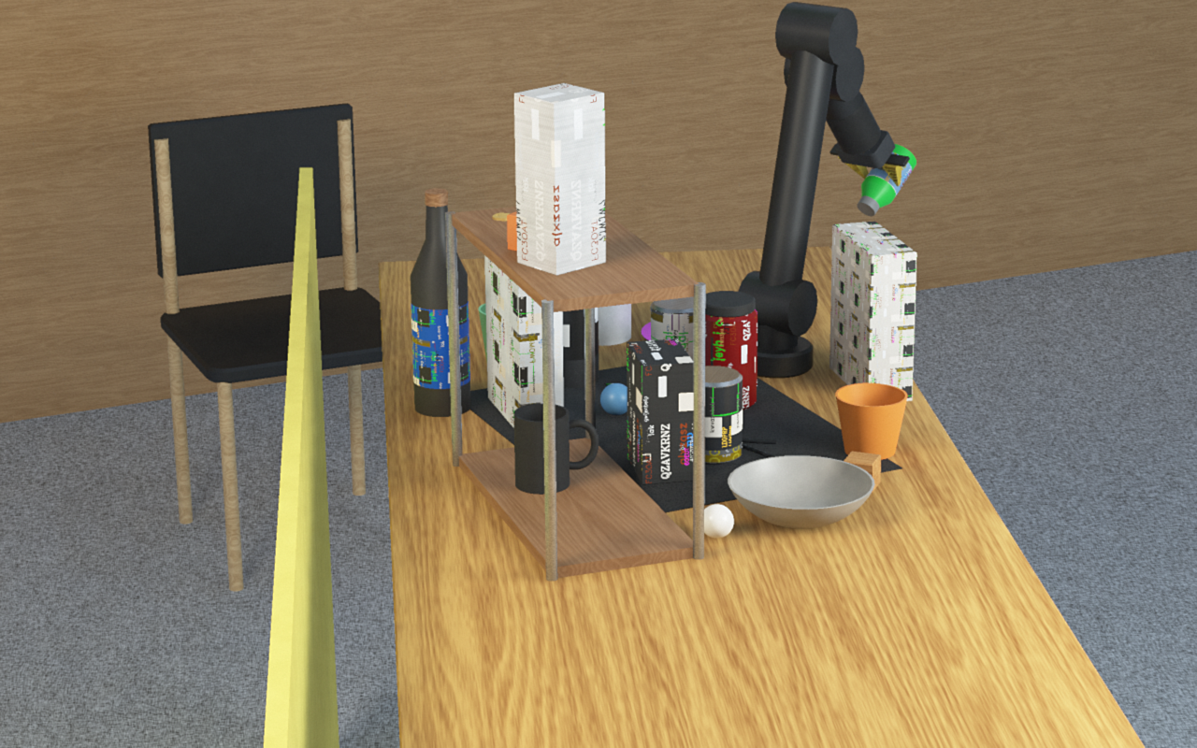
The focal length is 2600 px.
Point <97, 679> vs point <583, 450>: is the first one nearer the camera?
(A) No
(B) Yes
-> (A) No
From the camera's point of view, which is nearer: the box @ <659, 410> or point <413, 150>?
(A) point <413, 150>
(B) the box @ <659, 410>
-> (B) the box @ <659, 410>
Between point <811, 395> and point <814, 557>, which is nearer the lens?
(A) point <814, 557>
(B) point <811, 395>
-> (A) point <814, 557>
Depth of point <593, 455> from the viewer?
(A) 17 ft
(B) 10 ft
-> (B) 10 ft
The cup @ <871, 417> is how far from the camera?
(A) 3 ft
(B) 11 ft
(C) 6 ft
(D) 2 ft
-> (B) 11 ft
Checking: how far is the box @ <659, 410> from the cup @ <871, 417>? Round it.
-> 1 ft.
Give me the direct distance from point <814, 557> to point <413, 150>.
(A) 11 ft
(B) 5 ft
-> (A) 11 ft
